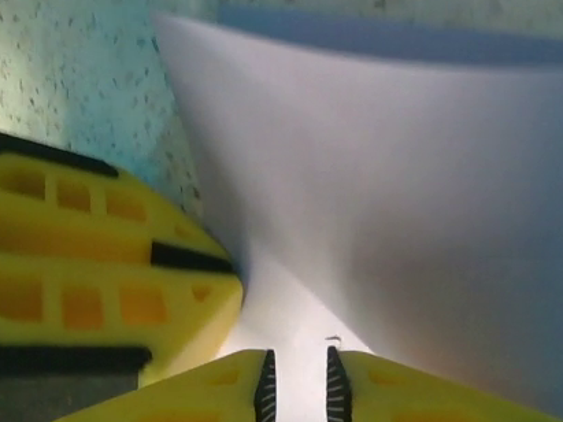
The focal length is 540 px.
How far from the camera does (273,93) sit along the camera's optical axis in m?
0.111

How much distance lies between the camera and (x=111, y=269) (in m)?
0.107

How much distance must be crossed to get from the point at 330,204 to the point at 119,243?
1.83 inches

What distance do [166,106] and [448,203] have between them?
7.8 cm

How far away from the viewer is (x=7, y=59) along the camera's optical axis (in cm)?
17.7

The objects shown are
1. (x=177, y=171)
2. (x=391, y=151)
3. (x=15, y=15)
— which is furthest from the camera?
(x=15, y=15)

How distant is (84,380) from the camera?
88mm

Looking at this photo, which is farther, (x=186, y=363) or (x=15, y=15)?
(x=15, y=15)

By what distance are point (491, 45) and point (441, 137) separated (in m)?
0.017

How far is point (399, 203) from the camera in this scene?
0.097m

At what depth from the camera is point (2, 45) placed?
17.8 cm

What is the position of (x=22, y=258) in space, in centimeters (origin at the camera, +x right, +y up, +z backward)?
(-4.7, -0.8, -9.8)

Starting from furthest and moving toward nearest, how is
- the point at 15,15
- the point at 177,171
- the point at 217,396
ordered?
the point at 15,15
the point at 177,171
the point at 217,396

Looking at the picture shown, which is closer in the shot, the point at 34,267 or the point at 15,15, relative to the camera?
the point at 34,267

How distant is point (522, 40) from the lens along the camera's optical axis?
0.083 meters

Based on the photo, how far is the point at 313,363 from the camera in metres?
0.122

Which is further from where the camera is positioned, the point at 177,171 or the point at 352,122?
the point at 177,171

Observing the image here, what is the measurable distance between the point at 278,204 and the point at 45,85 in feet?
0.314

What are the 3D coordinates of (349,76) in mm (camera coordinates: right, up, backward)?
(13, 25, -99)

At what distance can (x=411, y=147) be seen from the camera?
0.093 m

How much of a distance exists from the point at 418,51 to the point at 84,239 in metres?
0.077

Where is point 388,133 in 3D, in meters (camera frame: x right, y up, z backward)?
(0.019, 0.014, -0.096)

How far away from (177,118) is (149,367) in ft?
0.212
